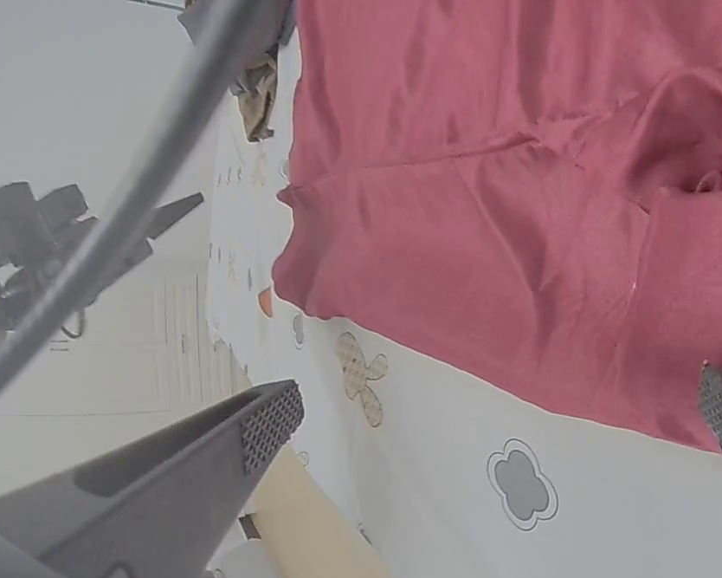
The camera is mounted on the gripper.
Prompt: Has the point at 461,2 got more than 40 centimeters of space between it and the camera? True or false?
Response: false

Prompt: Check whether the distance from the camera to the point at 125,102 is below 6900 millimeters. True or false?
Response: true

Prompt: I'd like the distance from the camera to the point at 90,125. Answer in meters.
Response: 3.021 meters

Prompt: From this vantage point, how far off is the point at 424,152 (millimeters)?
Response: 257 millimeters

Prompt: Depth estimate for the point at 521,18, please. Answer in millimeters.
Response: 173 millimeters

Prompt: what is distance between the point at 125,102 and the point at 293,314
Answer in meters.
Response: 3.334 meters

